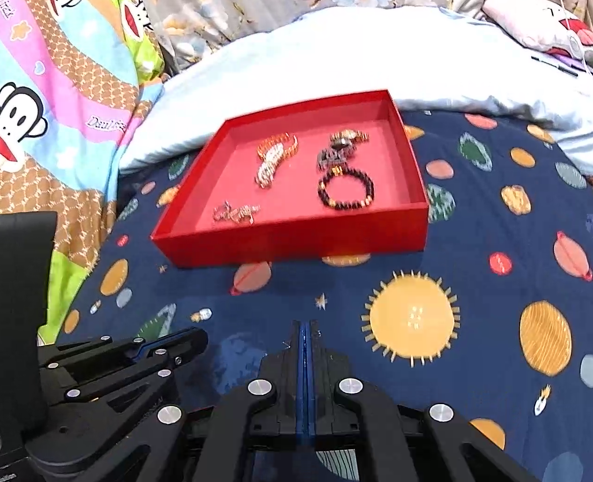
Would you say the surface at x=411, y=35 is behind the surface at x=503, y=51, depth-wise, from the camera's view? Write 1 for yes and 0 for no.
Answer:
1
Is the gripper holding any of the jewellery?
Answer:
No, it isn't.
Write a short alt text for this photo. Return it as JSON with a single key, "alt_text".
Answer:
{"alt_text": "A black robotic gripper in front of an open red box holding several pieces of jewellery, on dark blue fabric with a space pattern."}
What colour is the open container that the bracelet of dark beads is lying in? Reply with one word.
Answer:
Red
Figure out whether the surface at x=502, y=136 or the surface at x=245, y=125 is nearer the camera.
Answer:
surface at x=502, y=136
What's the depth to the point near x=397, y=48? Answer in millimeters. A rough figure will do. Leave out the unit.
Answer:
523
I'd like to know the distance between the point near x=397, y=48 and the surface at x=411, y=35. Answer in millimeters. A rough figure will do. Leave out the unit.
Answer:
192
